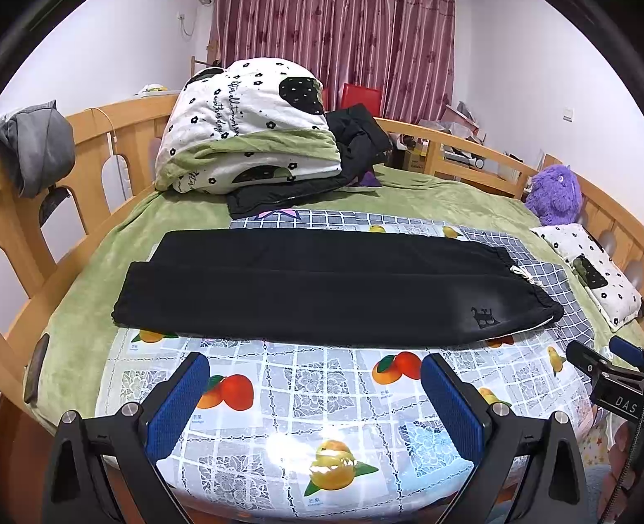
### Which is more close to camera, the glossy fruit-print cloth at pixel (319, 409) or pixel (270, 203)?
glossy fruit-print cloth at pixel (319, 409)

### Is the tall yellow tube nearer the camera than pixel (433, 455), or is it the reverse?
tall yellow tube not visible

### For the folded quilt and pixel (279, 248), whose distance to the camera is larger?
folded quilt

